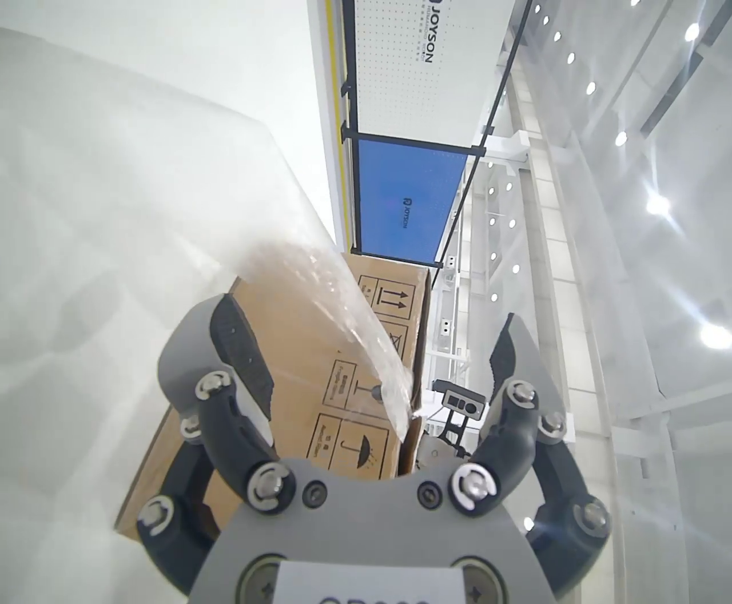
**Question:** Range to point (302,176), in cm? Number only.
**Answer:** 32.6

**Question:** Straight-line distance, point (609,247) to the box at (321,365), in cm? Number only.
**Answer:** 630.8

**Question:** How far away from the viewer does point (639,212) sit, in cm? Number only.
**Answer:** 419.4

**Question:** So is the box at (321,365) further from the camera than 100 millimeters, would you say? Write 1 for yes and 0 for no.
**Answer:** 1

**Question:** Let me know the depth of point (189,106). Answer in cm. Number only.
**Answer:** 15.7

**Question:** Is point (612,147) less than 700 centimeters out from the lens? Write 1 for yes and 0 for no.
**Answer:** 1

